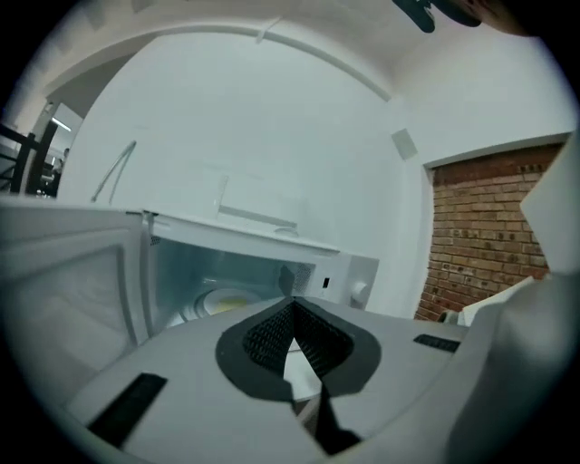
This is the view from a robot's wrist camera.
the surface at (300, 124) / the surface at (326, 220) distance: 49 centimetres
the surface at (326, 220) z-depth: 62 centimetres
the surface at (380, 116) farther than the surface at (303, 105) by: 20 centimetres
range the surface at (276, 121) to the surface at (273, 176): 28 centimetres
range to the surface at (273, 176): 55 centimetres
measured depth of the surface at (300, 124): 58 centimetres
